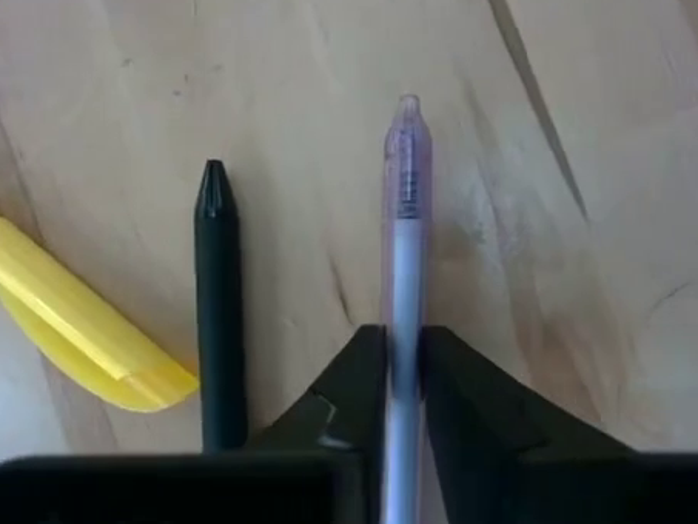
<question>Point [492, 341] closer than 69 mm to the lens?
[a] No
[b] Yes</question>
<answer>[a]</answer>
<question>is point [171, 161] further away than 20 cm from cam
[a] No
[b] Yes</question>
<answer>[a]</answer>
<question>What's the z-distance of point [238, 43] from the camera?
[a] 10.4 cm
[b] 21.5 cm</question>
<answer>[a]</answer>
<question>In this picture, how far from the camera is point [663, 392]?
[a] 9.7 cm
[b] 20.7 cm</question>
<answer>[a]</answer>
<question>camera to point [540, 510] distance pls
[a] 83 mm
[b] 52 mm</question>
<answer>[b]</answer>
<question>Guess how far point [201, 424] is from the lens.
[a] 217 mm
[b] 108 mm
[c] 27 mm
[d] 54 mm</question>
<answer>[b]</answer>
